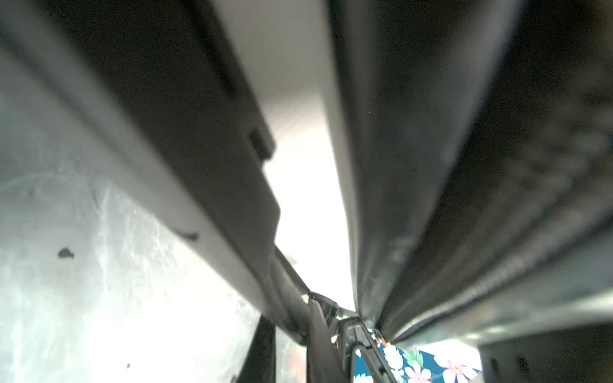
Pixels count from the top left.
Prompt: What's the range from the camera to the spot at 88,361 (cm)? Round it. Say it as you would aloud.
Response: Twelve centimetres.

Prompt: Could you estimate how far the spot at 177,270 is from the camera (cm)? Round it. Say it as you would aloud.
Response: Sixteen centimetres.

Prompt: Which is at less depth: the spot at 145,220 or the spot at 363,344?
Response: The spot at 145,220.

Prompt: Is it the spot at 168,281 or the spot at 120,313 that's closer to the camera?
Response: The spot at 120,313.

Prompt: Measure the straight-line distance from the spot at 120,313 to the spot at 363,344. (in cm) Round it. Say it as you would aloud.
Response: Twenty-seven centimetres.

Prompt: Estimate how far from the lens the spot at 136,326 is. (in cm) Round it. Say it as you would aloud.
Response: Fourteen centimetres.

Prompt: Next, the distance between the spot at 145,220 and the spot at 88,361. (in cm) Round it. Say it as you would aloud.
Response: Eight centimetres.

